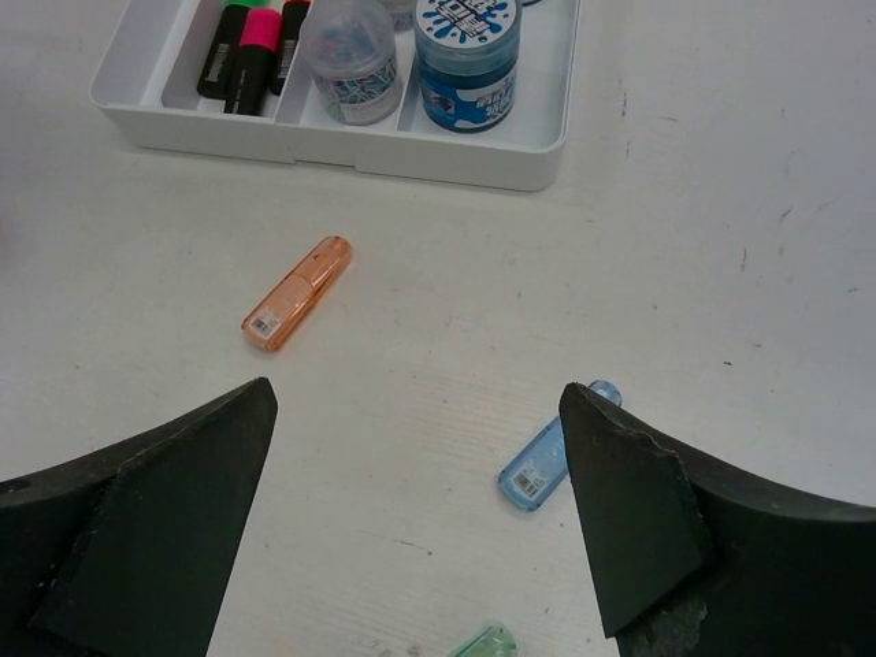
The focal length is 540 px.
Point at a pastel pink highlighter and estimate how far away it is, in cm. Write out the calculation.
Position in the image: (260, 41)
Endpoints: (236, 58), (273, 66)
Size in the image = sqrt((273 - 236)**2 + (66 - 58)**2) = 38 px
True size ~ 2.6 cm
Distance = focal length * true size / size in the image = 540 * 2.6 / 38 = 36.9 cm
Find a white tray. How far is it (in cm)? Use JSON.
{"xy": [144, 82], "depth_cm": 39.6}
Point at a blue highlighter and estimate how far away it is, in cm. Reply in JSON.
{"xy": [537, 471], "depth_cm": 28.4}
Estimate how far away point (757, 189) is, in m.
0.343
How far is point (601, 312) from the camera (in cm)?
32.4
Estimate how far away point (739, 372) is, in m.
0.307
